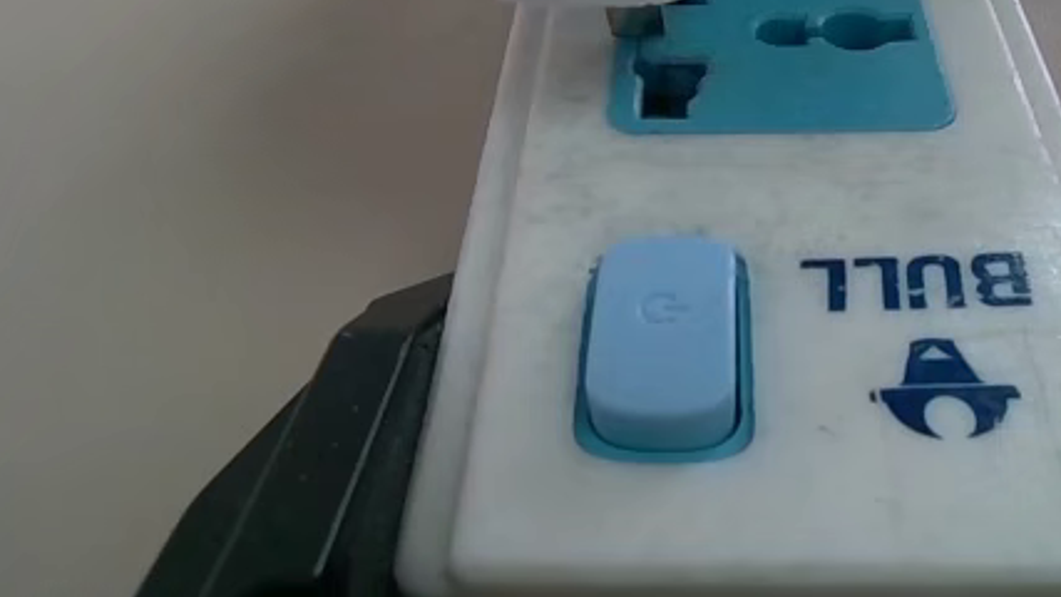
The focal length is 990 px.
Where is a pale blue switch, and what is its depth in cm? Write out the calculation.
Location: (662, 374)
Endpoints: (588, 343), (737, 345)
Size in the image = sqrt((737 - 588)^2 + (345 - 343)^2) = 149 px
Physical size ≈ 1.1 cm
Depth = focal length * physical size / size in the image = 990 * 1.1 / 149 = 7.3 cm
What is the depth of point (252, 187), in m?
0.134
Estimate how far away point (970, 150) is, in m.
0.087
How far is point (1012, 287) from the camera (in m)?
0.075
